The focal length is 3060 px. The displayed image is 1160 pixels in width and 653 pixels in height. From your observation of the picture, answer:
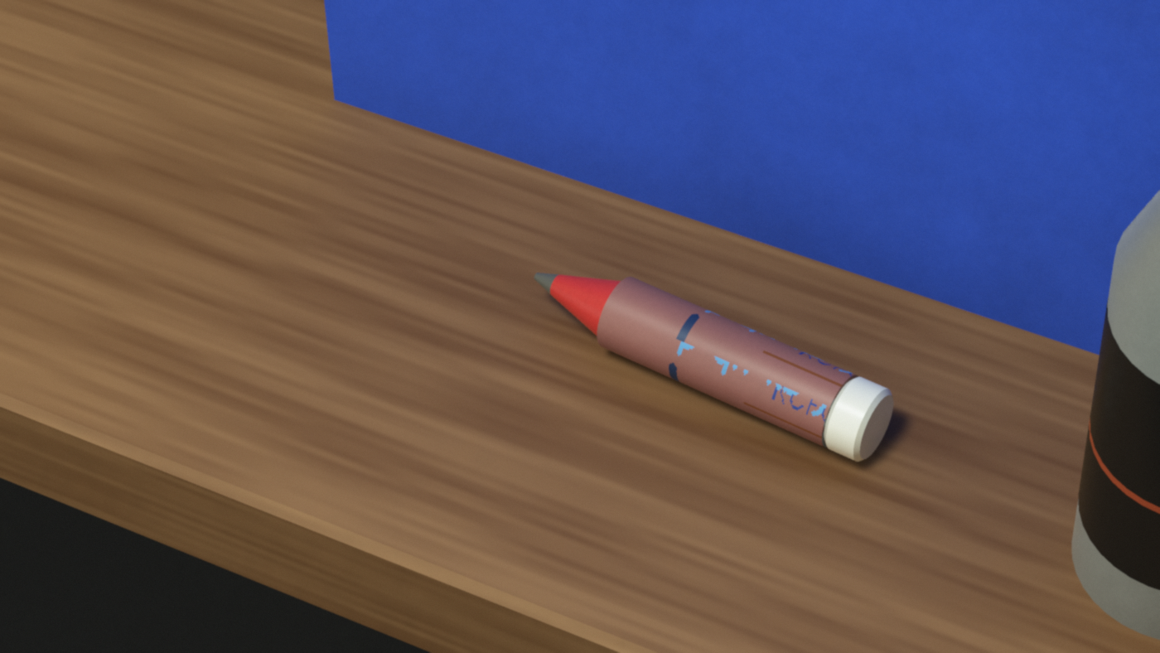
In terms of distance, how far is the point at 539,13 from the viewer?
0.68 m

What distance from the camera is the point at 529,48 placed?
2.249 ft

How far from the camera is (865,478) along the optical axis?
2.112ft

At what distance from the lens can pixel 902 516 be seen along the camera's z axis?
63.6 cm

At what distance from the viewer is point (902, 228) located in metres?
0.67

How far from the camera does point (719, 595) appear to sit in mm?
623

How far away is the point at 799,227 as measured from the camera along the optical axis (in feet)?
2.24

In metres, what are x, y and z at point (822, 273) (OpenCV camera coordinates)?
(0.054, -0.012, 0.686)

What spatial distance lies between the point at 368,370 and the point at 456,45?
8.1 cm

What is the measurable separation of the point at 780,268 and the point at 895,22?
7.9 centimetres

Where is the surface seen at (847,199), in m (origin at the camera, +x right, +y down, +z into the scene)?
(0.059, -0.028, 0.671)

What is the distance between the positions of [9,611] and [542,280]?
109.4 cm

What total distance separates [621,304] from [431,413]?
4.7 centimetres

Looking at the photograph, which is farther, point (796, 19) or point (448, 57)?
point (448, 57)

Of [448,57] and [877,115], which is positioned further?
[448,57]

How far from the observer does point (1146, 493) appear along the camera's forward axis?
0.59 meters
